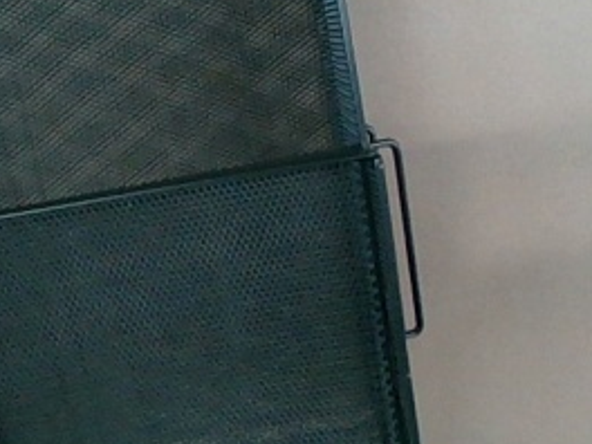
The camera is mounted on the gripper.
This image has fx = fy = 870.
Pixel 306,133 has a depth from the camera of 0.51 meters.
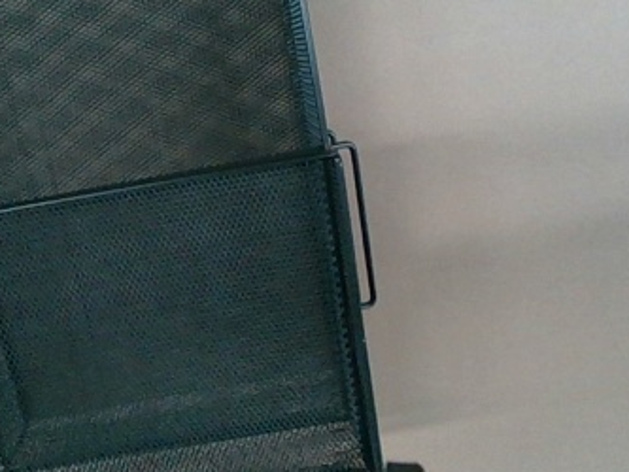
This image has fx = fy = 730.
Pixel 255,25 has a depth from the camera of 0.48 meters.
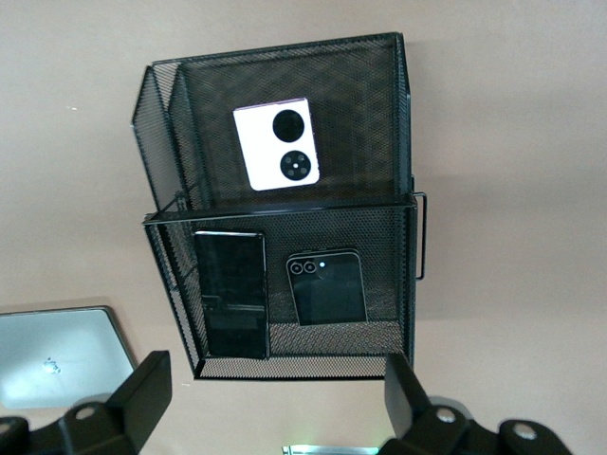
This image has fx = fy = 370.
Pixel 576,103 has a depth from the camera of 0.40 meters.
